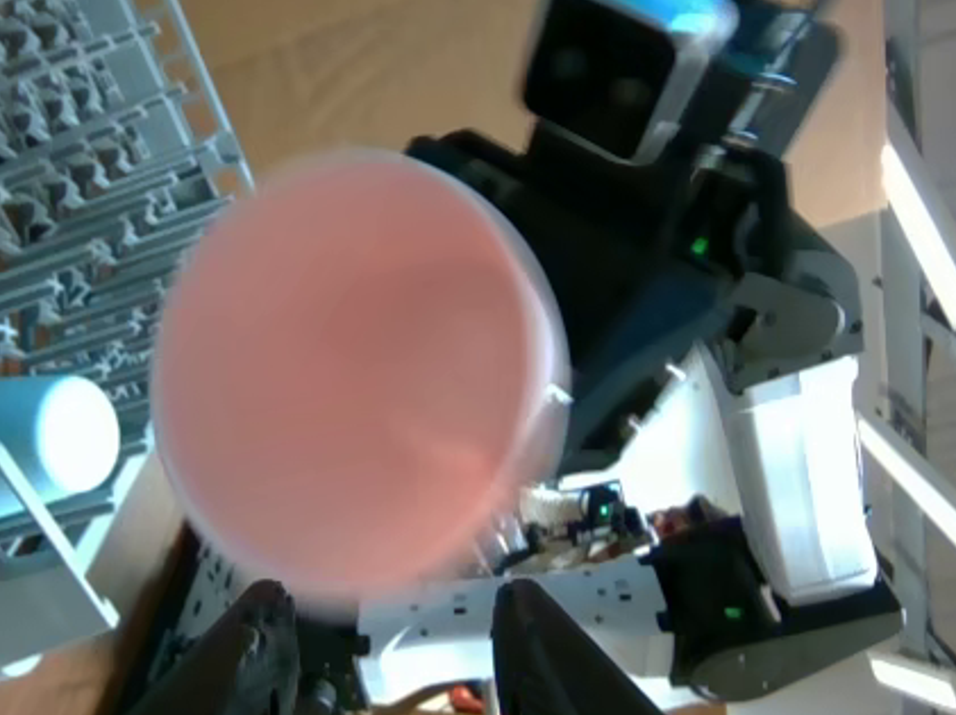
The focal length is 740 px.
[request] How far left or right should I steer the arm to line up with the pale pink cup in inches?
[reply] 0.1 in to the left
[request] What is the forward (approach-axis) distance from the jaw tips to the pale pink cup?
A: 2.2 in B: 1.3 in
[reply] B: 1.3 in
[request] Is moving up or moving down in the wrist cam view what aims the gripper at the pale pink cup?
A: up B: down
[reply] A: up
